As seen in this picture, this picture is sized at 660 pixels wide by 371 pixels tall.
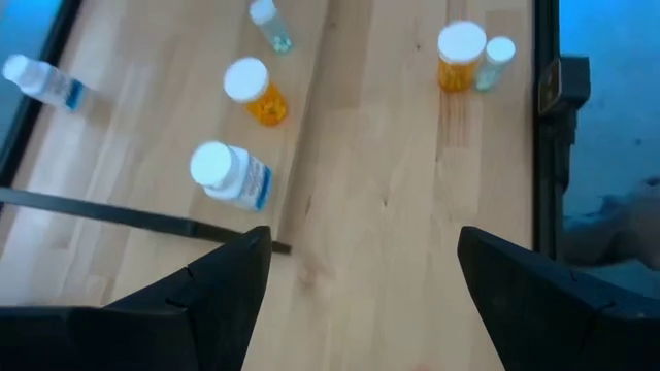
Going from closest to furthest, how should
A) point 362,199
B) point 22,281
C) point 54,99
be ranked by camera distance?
1. point 362,199
2. point 22,281
3. point 54,99

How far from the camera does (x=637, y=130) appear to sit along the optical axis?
1068mm

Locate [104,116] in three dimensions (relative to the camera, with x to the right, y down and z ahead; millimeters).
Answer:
(-346, -109, 501)

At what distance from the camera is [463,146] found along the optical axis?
0.37 metres

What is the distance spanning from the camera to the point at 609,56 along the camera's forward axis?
1152mm

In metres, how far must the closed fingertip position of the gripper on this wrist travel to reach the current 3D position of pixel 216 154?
0.21

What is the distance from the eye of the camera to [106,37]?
0.55 m

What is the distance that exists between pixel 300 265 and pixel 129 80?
1.306 feet

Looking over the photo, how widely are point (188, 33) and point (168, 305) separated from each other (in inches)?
18.81

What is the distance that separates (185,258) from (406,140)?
303 millimetres

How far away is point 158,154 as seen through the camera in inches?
15.86

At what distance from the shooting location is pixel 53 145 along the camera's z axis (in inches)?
20.06

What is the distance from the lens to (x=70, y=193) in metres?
0.48

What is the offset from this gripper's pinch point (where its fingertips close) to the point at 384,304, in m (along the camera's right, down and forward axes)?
(0.043, 0.100, 0.234)

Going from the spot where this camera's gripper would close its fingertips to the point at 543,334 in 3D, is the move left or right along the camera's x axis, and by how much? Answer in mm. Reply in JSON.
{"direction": "right", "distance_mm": 34}

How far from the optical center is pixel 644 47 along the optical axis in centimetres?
113.2

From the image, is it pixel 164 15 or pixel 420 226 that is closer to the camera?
pixel 420 226

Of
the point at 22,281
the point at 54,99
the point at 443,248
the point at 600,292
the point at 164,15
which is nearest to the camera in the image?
the point at 600,292

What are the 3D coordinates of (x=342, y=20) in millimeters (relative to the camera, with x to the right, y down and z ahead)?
(14, -228, 449)

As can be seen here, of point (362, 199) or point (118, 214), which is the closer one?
point (118, 214)

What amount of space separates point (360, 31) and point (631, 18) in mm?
1312

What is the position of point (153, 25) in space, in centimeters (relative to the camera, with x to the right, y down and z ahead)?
(-28.8, -26.3, 53.0)

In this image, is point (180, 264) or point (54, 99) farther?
point (54, 99)

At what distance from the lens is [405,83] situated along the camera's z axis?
403mm

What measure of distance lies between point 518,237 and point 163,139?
41.5 centimetres

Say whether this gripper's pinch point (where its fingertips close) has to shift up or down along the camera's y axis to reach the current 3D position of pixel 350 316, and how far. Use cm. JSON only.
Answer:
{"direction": "down", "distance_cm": 11.5}

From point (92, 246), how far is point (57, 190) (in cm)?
11.7
